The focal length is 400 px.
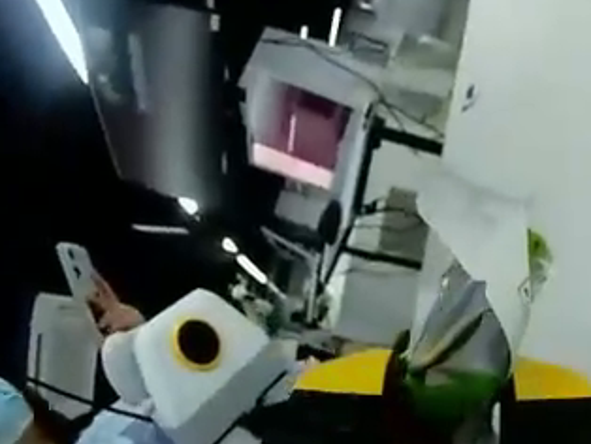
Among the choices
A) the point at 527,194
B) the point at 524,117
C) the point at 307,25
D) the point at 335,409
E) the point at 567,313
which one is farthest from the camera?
the point at 307,25

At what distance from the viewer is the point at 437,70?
3174 mm

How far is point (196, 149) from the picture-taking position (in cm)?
89.8

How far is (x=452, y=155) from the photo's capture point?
0.518 meters

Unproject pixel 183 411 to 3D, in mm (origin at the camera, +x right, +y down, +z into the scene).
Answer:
(-57, 84, 163)

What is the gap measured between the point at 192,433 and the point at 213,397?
0.070 ft

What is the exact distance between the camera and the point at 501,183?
1.060ft

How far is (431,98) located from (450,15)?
1414mm

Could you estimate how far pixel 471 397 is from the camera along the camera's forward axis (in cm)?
8.4

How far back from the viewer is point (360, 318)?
1.801 m

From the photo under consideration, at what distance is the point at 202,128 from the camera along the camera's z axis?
833 millimetres

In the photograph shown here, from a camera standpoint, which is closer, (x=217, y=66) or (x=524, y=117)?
(x=524, y=117)

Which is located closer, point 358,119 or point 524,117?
point 524,117

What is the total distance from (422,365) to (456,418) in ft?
0.056

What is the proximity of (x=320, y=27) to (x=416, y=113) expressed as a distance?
6.830 ft

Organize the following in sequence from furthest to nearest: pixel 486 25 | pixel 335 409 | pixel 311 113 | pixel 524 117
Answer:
1. pixel 311 113
2. pixel 486 25
3. pixel 524 117
4. pixel 335 409

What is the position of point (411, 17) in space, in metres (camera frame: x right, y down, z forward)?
(0.749, -1.452, 2.472)

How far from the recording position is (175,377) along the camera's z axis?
170 mm

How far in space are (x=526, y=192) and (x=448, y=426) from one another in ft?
0.796

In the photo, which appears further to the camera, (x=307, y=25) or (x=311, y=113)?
(x=307, y=25)

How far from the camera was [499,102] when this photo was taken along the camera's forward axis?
36.9 centimetres

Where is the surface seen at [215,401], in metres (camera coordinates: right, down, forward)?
(-0.043, 0.082, 0.172)

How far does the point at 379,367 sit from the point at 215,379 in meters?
0.104
